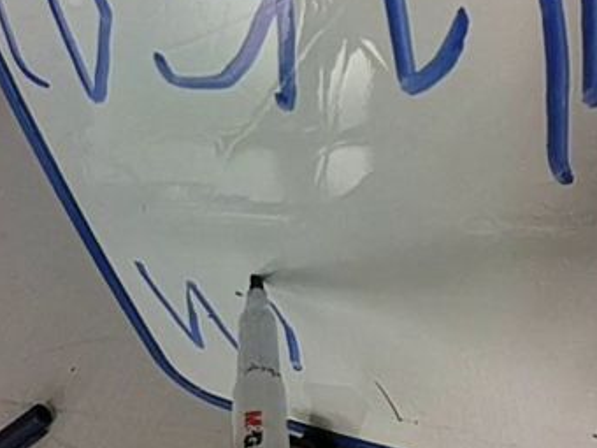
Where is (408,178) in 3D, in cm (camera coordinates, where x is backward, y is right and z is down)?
(-10.6, 1.9, -0.8)

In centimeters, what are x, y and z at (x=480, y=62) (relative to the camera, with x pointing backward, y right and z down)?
(-8.5, 2.7, -2.3)

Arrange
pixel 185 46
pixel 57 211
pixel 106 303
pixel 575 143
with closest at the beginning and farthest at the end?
1. pixel 575 143
2. pixel 185 46
3. pixel 106 303
4. pixel 57 211

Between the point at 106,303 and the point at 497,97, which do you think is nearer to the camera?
the point at 497,97

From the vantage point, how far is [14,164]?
34.6cm

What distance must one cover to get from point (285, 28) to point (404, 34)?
20mm

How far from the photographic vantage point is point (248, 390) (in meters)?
0.11

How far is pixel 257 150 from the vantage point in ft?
0.38

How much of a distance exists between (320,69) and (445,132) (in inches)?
0.91

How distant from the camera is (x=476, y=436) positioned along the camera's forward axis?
6.00 inches

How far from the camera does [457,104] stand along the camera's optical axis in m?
0.09

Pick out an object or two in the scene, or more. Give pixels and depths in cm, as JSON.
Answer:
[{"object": "marker", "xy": [258, 401], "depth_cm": 10.9}]

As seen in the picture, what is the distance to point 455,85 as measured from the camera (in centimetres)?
8.9

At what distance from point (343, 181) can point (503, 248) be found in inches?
1.27

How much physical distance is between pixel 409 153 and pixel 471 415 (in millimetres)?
80

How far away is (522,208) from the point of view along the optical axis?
99mm

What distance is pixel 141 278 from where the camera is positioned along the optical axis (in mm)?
172

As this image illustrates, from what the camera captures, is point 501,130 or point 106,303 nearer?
point 501,130
